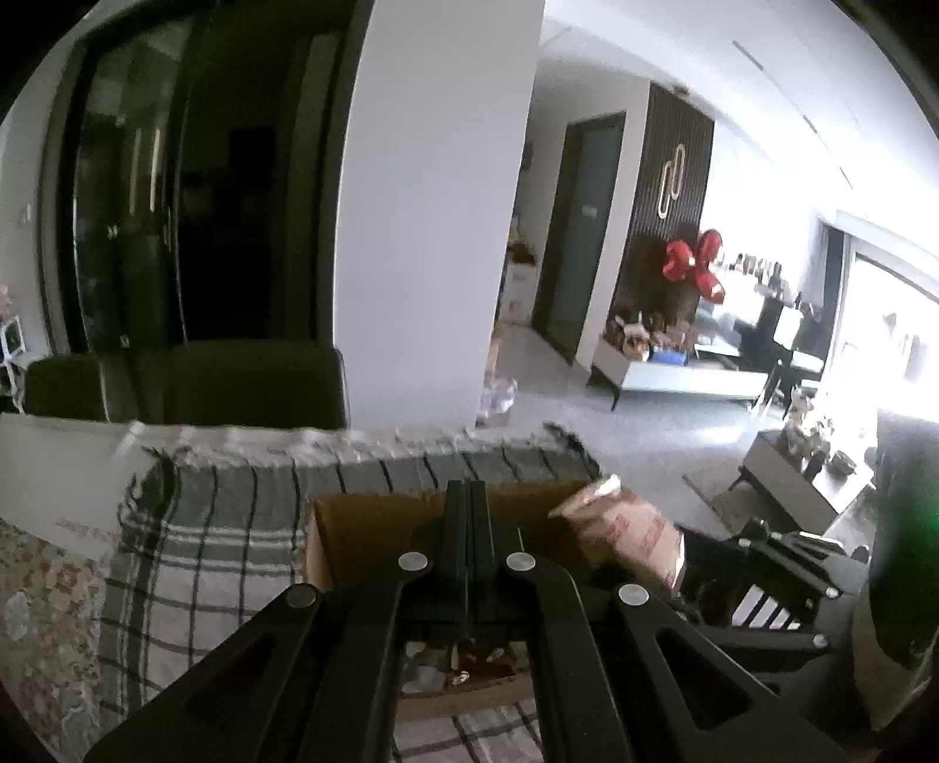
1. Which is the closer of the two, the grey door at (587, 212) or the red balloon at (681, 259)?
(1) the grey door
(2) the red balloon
2
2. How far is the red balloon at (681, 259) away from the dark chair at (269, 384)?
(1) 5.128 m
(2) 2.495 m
2
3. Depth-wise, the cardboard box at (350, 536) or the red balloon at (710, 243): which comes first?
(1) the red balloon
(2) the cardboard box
2
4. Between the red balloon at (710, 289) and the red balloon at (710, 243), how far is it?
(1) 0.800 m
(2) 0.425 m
2
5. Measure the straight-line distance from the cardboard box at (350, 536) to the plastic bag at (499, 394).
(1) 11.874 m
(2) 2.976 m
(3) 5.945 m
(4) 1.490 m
4
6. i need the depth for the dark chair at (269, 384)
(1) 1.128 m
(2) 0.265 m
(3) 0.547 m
3
